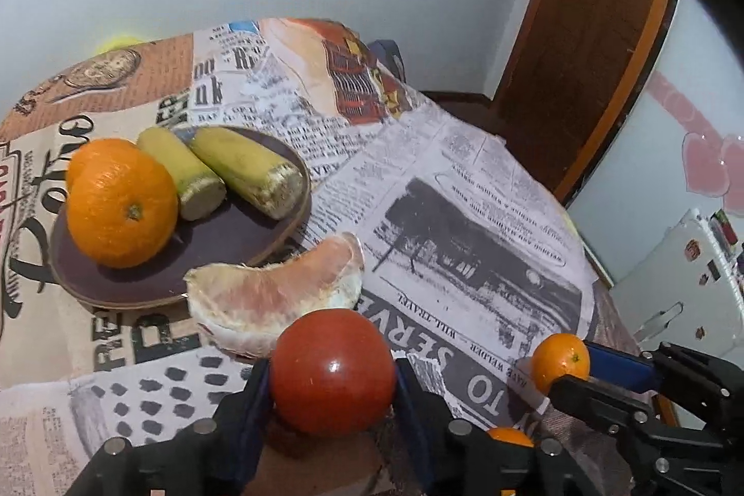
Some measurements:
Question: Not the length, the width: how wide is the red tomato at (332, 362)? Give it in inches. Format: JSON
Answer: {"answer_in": 1.7}

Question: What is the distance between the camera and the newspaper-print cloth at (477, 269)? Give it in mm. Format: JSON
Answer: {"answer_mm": 201}

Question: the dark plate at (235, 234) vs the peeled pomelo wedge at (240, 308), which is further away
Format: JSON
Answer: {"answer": "dark plate"}

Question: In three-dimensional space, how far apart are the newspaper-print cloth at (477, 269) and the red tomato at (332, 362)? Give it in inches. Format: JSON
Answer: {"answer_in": 5.8}

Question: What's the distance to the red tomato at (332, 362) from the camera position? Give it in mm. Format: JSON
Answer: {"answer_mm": 98}

